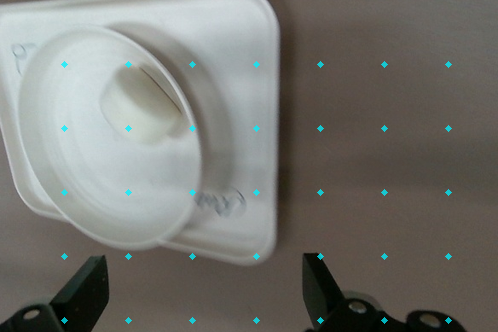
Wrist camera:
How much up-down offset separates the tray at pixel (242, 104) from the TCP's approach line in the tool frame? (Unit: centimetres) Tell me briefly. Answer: Should be 7.6 centimetres up.
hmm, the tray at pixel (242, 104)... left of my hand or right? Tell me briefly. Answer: Pretty sure it's right.
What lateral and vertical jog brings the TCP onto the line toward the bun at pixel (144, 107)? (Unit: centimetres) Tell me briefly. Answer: Jog 5.7 centimetres left and 7.3 centimetres up.
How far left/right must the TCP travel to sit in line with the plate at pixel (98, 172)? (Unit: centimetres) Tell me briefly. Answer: Roughly 11.9 centimetres left for the plate at pixel (98, 172).
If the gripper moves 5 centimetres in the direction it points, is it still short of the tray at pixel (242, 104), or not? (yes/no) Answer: yes
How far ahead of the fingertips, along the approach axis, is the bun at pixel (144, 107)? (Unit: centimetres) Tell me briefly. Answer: 12.2 centimetres in the pointing direction.
